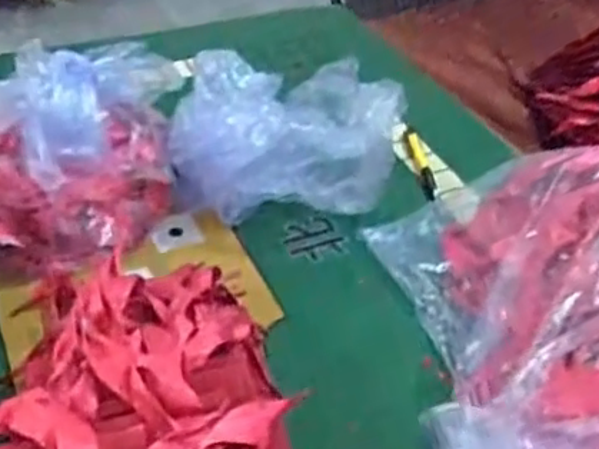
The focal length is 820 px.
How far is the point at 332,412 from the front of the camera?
0.61 m

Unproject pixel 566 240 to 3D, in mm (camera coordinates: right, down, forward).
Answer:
(198, 12, 609)

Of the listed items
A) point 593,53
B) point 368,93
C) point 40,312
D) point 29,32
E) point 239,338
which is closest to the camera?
point 239,338

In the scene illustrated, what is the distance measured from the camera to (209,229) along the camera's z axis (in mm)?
743

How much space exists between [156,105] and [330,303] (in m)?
0.27

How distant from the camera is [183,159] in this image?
0.71 m

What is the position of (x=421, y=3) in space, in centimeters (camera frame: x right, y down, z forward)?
(20.0, -36.3, 134.6)

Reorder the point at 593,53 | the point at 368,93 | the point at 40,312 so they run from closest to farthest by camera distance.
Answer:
the point at 40,312
the point at 368,93
the point at 593,53

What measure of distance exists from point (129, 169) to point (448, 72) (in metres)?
0.55

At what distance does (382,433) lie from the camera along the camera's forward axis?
23.14 inches

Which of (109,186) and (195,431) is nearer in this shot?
(195,431)

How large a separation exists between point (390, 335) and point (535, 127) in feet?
1.27

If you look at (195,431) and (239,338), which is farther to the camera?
(239,338)

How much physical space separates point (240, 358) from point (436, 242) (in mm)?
256

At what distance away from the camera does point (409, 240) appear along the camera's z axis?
0.72m

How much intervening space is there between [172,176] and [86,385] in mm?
280

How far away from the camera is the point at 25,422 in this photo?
1.440ft

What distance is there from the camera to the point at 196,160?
0.71m

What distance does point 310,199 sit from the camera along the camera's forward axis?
713 millimetres

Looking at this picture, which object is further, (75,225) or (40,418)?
(75,225)

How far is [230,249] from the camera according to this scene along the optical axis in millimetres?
724

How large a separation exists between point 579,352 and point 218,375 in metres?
0.23

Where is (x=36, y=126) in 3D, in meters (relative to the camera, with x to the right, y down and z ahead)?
(-0.200, -0.075, 0.620)
